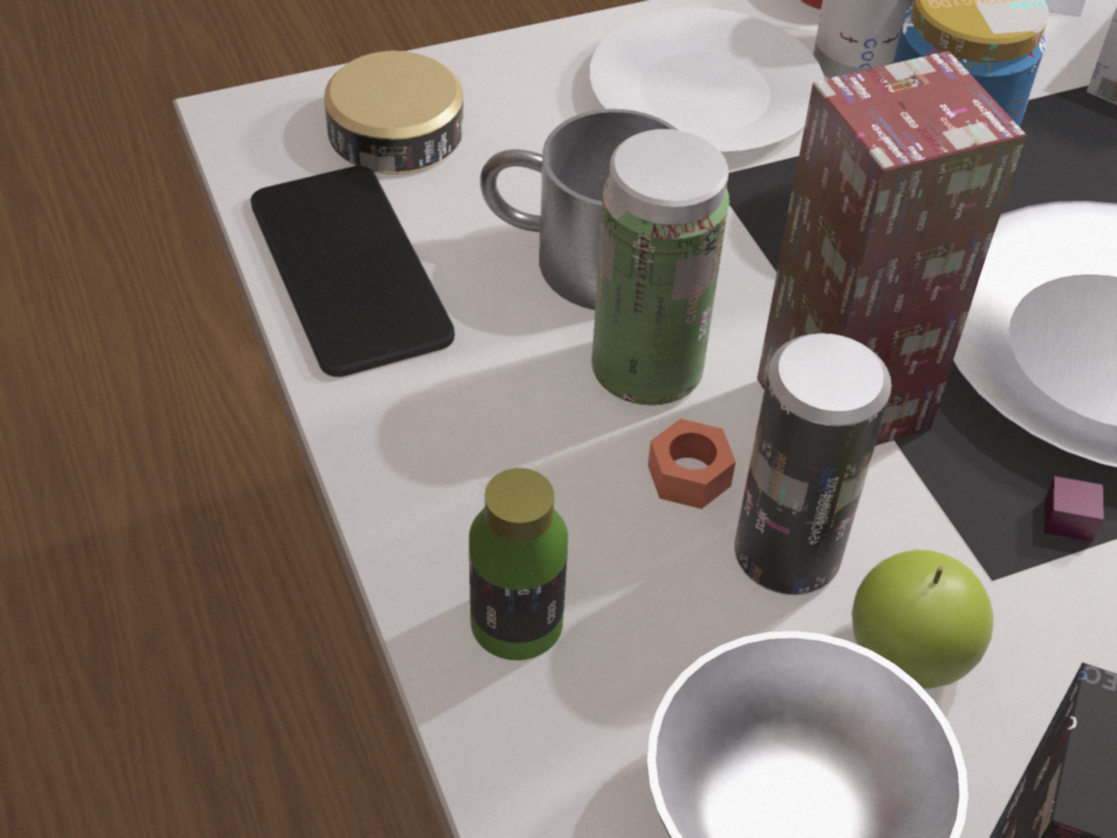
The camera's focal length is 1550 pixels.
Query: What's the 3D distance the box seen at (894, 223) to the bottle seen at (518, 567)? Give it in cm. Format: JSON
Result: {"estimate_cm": 22.4}
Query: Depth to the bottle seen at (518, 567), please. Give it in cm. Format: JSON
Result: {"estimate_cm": 67.2}
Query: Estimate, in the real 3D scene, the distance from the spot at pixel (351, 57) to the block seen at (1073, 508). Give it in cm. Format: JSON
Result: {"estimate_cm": 163.3}
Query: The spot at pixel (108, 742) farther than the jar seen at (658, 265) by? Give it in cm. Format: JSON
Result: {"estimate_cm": 73.5}
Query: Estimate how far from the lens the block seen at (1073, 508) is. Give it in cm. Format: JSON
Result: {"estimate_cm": 76.9}
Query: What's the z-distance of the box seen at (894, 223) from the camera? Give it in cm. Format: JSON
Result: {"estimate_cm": 68.6}
